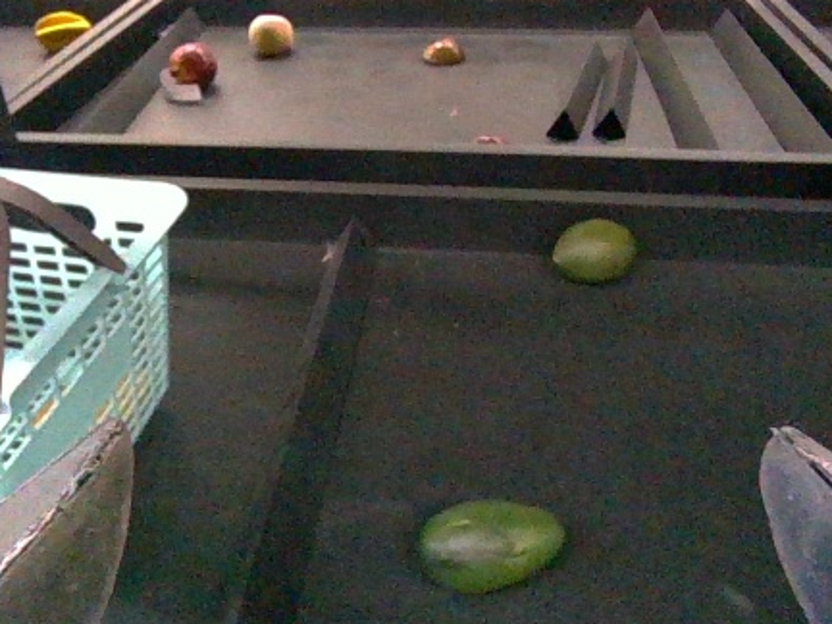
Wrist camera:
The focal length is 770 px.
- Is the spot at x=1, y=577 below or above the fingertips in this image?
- Below.
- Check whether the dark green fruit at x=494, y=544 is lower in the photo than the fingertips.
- Yep.
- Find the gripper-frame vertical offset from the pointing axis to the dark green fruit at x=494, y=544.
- Down 13.5 in.
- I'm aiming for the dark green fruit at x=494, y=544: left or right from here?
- Right.
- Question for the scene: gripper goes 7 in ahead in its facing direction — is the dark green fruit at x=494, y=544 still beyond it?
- Yep.
